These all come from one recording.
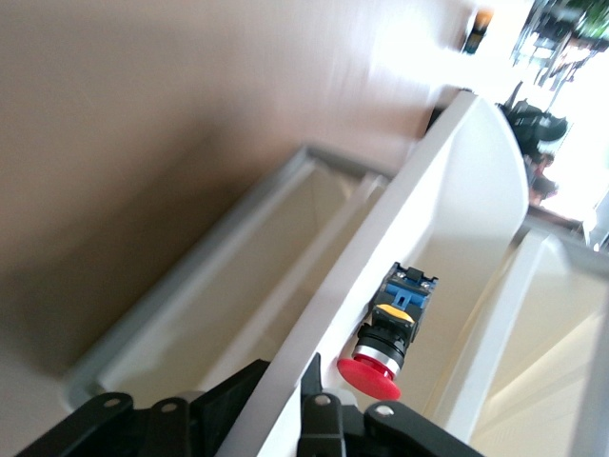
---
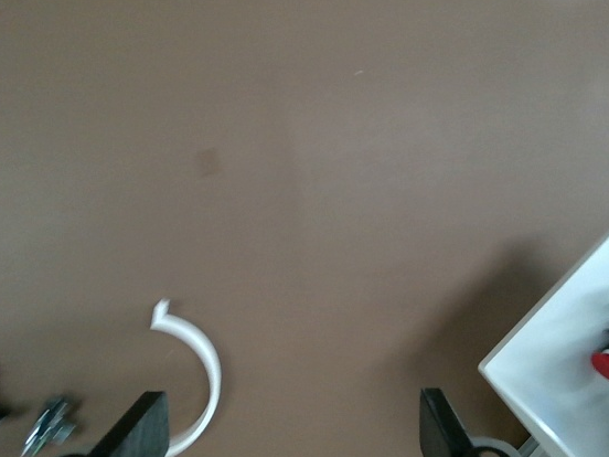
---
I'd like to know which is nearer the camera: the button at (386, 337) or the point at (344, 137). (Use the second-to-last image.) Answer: the button at (386, 337)
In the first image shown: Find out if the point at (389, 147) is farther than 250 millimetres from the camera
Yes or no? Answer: yes
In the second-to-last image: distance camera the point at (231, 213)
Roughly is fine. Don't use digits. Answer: three hundred ten millimetres
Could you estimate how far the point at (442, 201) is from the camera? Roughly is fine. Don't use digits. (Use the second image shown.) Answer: five hundred fifty millimetres
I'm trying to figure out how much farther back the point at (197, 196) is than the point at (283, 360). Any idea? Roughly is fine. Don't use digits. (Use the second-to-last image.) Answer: one hundred thirty-three millimetres
